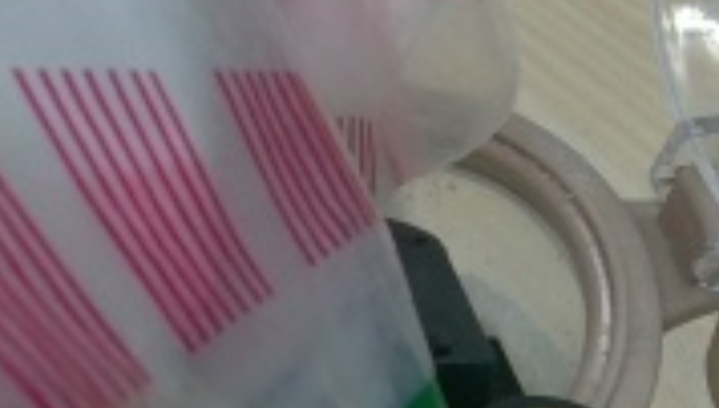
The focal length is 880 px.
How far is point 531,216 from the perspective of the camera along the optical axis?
4.91 inches

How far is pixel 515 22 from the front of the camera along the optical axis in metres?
0.286

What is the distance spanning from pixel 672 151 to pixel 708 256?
1.5 centimetres

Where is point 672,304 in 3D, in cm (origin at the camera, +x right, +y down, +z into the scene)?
(4.4, 1.4, 12.8)

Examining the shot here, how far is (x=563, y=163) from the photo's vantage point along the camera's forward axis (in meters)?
0.122

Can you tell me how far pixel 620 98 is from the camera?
0.265 meters

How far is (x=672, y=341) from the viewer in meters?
0.220

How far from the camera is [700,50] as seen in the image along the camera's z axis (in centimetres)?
12.3

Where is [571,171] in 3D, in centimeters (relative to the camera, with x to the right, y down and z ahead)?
(2.8, -0.4, 12.1)

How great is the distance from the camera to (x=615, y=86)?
268 millimetres

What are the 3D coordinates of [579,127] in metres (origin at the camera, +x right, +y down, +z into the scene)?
(0.062, -0.022, 0.260)

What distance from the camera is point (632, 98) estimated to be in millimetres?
264

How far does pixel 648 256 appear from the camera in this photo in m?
0.129
